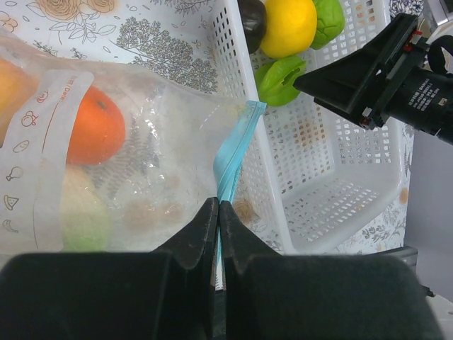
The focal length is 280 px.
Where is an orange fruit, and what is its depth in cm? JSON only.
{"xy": [98, 136], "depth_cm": 24.2}
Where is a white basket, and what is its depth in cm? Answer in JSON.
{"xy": [321, 175], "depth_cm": 48.1}
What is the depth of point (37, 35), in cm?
26.1
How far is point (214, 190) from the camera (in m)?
0.373
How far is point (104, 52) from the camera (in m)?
0.292
